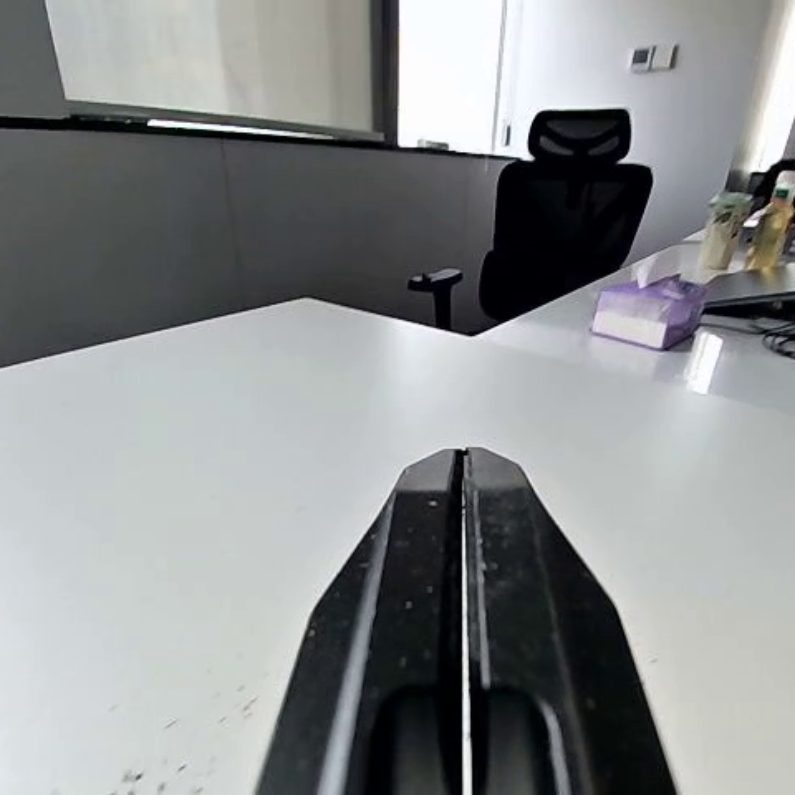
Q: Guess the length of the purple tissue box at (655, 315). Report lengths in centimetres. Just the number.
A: 12.4
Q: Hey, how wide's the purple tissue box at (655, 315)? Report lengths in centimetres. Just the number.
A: 7.6
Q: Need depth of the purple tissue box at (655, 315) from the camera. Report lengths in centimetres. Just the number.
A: 59.1
